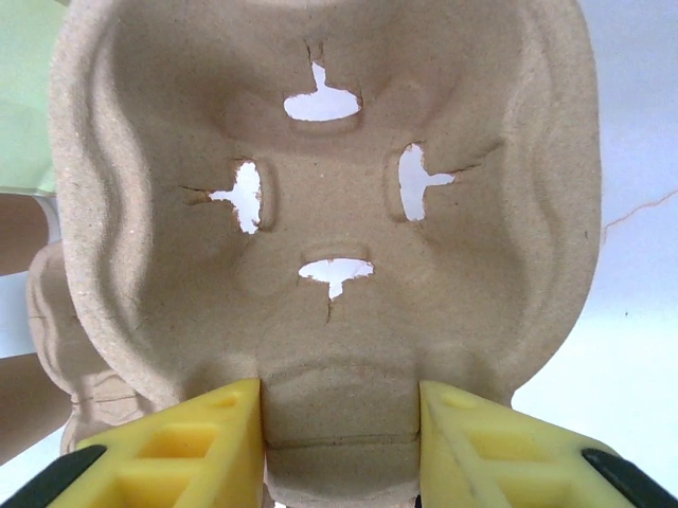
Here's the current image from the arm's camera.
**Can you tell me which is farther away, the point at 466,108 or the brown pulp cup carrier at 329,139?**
The brown pulp cup carrier at 329,139.

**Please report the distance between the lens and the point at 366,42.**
10.1 centimeters.

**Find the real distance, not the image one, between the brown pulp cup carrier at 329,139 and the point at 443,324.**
6.2 centimeters.

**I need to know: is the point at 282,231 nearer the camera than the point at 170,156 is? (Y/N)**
N.

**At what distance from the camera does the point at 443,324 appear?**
9.6 centimeters.

